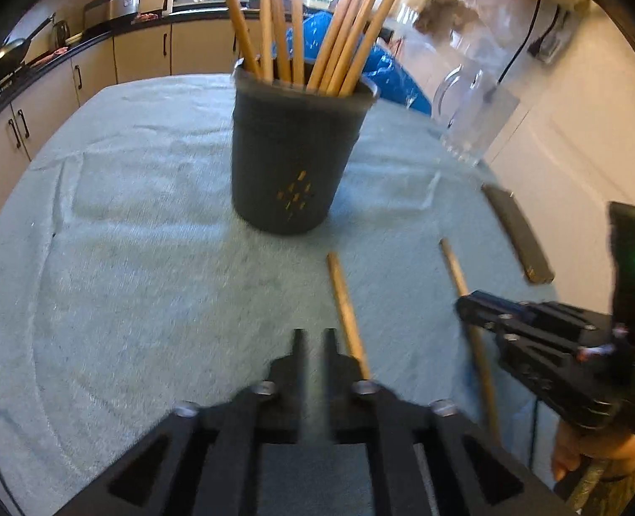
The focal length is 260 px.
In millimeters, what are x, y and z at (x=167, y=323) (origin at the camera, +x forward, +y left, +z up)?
(126, 85, -36)

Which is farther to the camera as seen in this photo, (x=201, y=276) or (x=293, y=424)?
(x=201, y=276)

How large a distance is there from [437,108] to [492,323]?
0.35m

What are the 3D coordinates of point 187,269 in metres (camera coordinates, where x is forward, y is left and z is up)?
(0.146, 0.081, -0.007)

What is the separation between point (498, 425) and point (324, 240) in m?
0.21

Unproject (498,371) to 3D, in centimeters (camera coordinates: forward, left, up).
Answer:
(16.2, -15.3, -9.4)

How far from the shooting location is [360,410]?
74 mm

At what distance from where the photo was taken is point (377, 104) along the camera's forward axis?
0.38 metres

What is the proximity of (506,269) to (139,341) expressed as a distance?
0.34m

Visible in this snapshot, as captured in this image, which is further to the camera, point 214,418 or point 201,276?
point 201,276

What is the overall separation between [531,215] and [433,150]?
0.935ft

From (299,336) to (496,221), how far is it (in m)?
0.30

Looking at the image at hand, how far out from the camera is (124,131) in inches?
8.01

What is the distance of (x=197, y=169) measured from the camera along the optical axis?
194mm

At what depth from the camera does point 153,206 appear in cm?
16.4

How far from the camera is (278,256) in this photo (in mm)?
169

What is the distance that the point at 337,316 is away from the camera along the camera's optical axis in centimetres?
15.6

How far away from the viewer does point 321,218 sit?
0.18m

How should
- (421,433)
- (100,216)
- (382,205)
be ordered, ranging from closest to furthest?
(421,433) → (100,216) → (382,205)

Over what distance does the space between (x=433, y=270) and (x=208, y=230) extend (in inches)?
6.98

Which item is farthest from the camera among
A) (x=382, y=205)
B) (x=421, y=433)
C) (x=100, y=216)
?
(x=382, y=205)

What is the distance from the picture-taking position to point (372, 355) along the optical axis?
148mm

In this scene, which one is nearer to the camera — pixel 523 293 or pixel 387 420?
pixel 387 420
